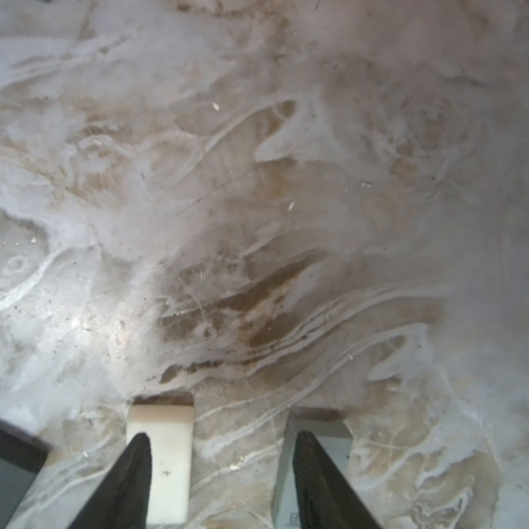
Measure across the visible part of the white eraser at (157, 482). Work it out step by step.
Actual size ≈ 4.9 cm
Opposite edges: (156, 526), (160, 404)
Size in pixels = √((160 − 156)² + (526 − 404)²) = 122 px
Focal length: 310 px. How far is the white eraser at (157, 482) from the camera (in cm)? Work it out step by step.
Distance = focal length × actual size ÷ size in pixels = 310 × 4.9 ÷ 122 = 12.5 cm
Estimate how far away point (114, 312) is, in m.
0.113
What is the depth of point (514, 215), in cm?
11.7
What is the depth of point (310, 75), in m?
0.102
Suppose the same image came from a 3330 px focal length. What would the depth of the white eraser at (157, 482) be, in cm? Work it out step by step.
Distance = focal length × actual size ÷ size in pixels = 3330 × 4.9 ÷ 122 = 133.7 cm
